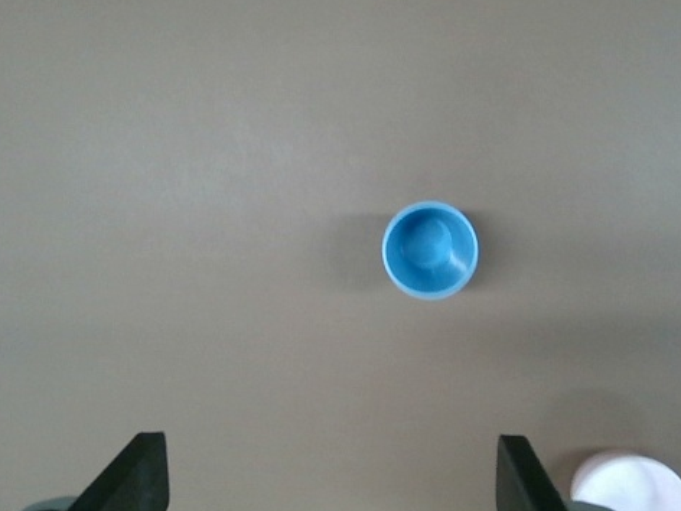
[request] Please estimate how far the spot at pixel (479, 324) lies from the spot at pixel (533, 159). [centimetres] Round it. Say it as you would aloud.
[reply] eighteen centimetres
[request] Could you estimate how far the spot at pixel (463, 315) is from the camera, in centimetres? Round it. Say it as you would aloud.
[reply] fifty-eight centimetres
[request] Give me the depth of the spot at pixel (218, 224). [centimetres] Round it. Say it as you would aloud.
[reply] sixty-one centimetres
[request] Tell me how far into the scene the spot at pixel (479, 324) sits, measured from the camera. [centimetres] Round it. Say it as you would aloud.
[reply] fifty-eight centimetres
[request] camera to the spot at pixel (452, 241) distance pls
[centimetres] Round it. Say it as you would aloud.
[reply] fifty-seven centimetres
